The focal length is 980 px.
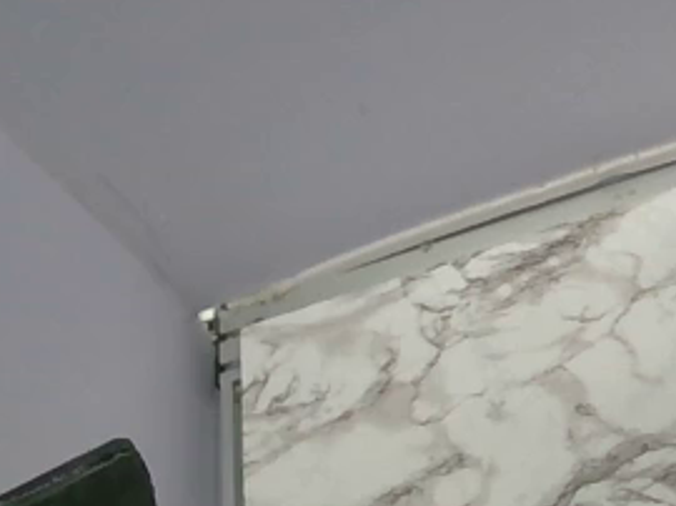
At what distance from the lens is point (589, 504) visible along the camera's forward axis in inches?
23.11

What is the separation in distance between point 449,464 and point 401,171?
0.222 meters

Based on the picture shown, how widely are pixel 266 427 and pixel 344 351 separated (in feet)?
0.260

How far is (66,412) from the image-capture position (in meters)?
0.623

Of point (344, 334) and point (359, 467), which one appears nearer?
point (359, 467)

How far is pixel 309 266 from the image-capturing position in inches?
31.81

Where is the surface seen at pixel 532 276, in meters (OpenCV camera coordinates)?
(0.142, 0.017, 0.706)

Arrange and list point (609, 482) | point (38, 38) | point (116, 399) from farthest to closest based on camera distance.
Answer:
1. point (116, 399)
2. point (38, 38)
3. point (609, 482)

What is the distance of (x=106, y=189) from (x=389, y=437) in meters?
0.269

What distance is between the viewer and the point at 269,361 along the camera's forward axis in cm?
76.3

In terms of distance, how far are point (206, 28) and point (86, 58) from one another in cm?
7.8

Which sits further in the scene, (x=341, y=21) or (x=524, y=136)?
(x=524, y=136)

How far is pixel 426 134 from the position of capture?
2.327 ft

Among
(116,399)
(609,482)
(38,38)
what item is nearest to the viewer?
(609,482)

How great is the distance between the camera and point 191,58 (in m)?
0.651

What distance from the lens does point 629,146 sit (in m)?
0.728

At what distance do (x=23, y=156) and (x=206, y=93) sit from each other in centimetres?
12.9

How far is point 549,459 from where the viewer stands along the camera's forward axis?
0.616 m

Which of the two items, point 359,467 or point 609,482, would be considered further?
point 359,467

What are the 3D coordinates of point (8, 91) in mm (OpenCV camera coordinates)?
(-206, -100, 663)

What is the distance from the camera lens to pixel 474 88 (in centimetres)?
68.1

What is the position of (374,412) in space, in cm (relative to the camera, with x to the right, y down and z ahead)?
(2.6, 11.3, 69.5)

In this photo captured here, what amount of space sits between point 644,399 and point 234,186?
1.090ft
